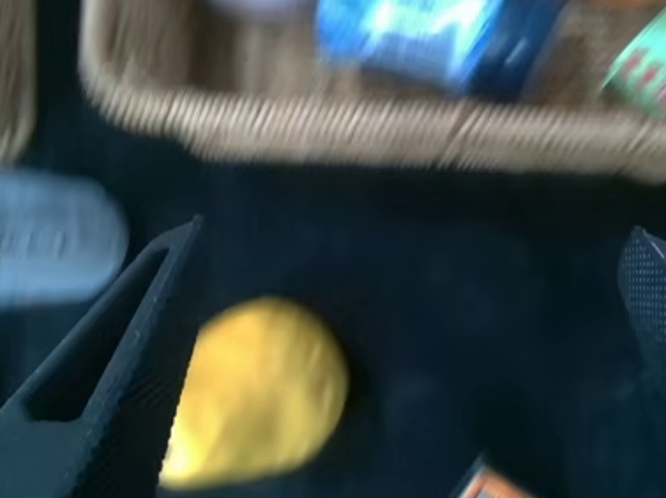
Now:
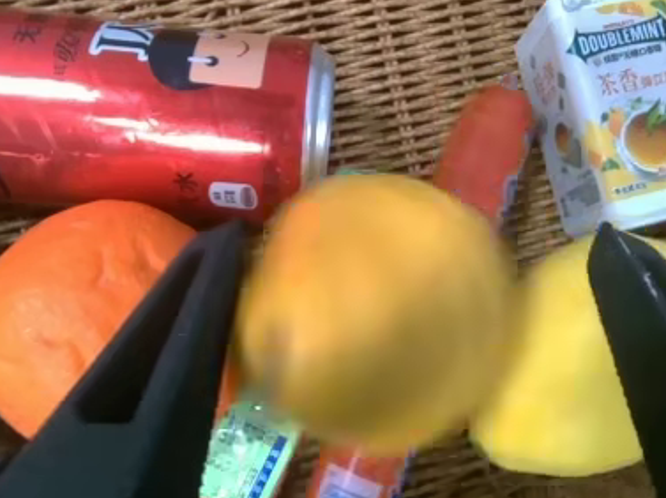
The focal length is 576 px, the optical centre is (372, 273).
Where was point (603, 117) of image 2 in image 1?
out of view
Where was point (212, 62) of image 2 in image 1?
out of view
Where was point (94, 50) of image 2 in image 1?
out of view
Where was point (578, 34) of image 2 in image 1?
out of view
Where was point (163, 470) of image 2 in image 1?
on the gripper
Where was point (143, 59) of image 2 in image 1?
out of view
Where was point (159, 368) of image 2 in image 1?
on the gripper
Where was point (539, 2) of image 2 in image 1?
out of view
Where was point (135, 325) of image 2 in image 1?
on the gripper
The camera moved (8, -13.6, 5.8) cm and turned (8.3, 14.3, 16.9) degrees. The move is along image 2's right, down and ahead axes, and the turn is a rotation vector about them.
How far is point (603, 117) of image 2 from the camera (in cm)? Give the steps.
In image 1: out of view, so can't triangulate
Depth ≈ 17.9 cm
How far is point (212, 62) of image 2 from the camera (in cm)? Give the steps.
In image 1: out of view, so can't triangulate
Depth ≈ 15.6 cm
